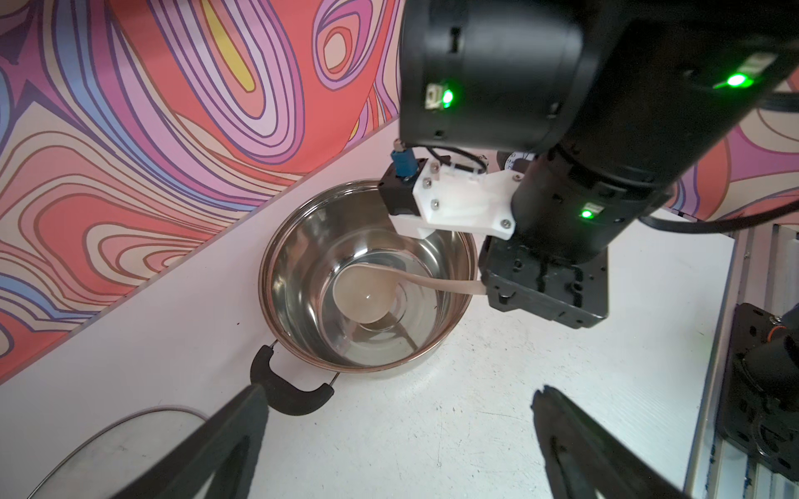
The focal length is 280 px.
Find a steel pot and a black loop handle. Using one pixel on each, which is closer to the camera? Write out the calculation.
Steel pot: at (337, 233), depth ≈ 42.4 cm
Black loop handle: at (289, 401), depth ≈ 24.8 cm
Compare the depths: 24.8 < 42.4
Closer to the camera: black loop handle
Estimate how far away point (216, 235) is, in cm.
54.9
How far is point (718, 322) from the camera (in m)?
0.393
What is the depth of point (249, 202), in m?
0.581
